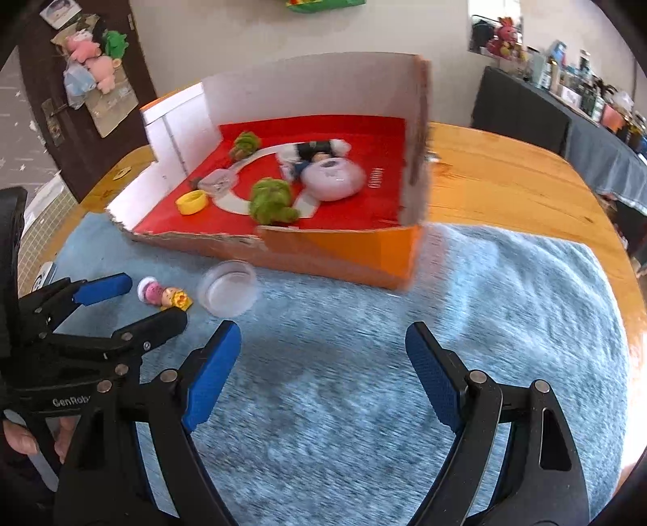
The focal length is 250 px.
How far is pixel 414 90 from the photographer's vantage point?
207mm

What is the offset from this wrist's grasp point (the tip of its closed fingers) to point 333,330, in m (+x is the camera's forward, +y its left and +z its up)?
(0.005, -0.005, -0.002)

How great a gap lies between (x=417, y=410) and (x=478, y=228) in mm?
141

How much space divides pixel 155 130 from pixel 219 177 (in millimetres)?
112

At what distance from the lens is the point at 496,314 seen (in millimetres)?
122

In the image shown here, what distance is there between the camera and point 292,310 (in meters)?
0.146

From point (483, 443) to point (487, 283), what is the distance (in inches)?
4.75

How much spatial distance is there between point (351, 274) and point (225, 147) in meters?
0.284

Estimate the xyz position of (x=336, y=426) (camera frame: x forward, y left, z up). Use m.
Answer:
(0.103, -0.007, -0.081)

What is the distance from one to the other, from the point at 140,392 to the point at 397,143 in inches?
11.76

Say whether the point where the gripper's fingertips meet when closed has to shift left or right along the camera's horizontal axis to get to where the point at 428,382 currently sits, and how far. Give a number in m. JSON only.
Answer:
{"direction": "right", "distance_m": 0.040}

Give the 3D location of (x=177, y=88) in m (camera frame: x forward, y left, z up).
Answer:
(1.152, 0.946, 1.128)

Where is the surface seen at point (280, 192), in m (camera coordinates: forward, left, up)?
(0.177, 0.030, 0.049)

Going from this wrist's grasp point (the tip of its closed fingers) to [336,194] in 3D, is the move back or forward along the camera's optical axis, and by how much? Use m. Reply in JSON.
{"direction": "forward", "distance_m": 0.053}

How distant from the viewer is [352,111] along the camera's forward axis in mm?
251

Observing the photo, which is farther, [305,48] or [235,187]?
[305,48]

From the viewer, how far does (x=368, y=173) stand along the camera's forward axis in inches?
8.63

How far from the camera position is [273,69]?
9.11 inches

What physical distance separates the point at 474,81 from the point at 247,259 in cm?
152.9

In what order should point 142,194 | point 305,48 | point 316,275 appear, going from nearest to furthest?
point 316,275 < point 142,194 < point 305,48

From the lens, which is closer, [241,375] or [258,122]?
[241,375]

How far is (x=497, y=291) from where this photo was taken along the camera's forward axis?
0.432 feet

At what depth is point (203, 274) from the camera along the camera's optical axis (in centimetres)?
17.1

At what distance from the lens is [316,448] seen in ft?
0.316

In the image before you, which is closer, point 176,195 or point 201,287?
point 201,287

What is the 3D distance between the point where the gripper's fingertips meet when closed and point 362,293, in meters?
0.033

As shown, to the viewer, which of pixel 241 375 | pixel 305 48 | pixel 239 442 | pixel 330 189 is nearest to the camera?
pixel 239 442
